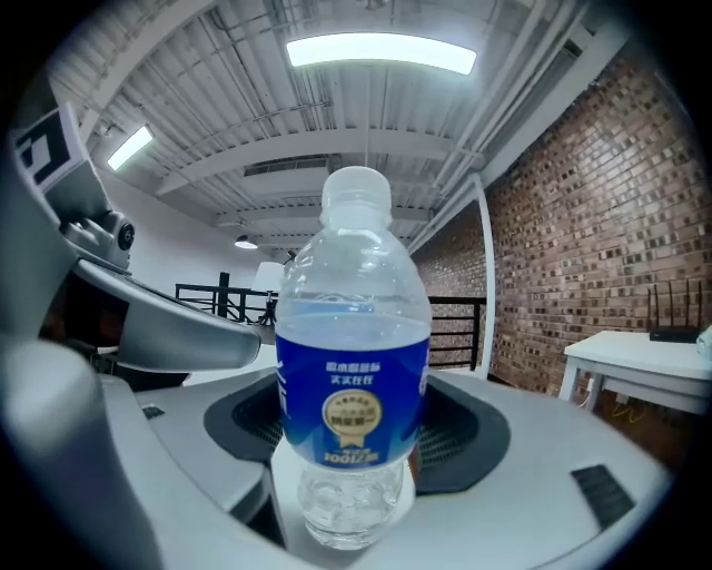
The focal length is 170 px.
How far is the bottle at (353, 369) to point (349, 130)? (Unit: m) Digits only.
2.312

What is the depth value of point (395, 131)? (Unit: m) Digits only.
1.498

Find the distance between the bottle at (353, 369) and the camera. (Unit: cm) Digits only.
6.0

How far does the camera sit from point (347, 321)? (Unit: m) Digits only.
0.067

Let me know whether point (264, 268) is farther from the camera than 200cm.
No

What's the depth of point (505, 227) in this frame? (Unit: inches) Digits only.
52.9

